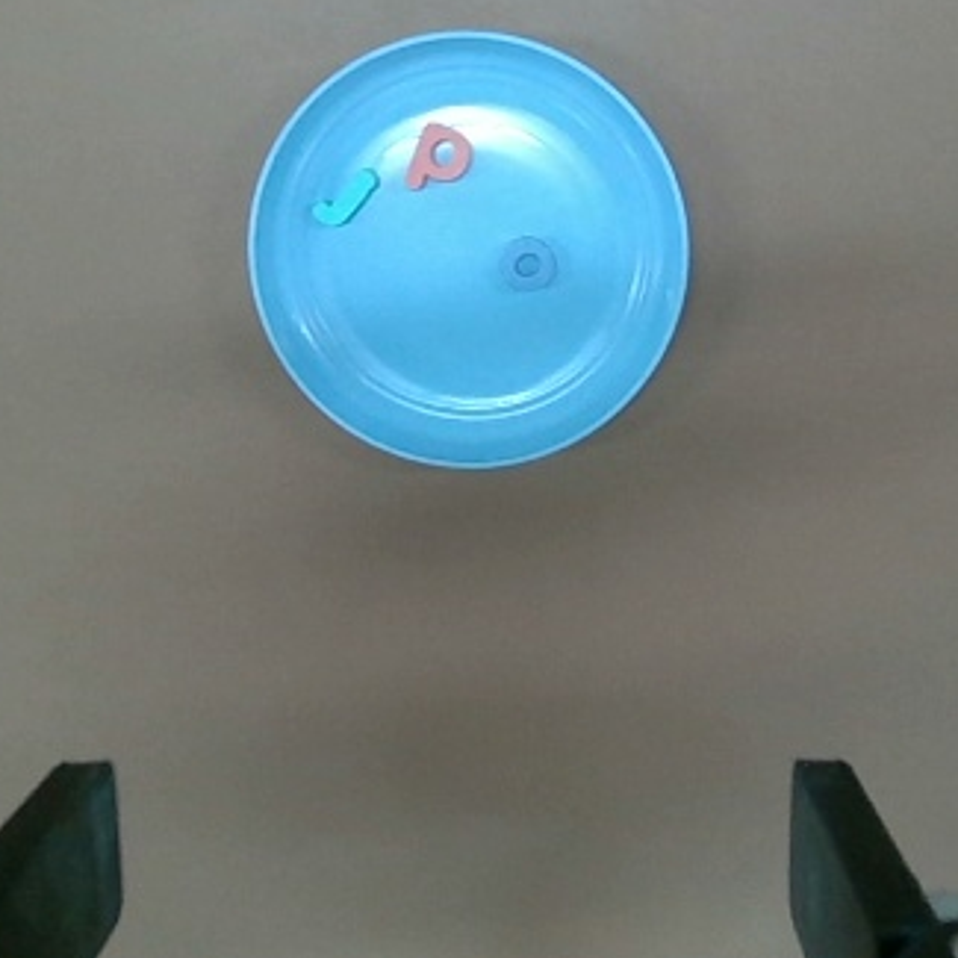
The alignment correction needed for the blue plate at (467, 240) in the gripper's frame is 0.02 m to the left and 0.08 m up.
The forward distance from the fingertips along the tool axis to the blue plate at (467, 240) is 0.37 m.
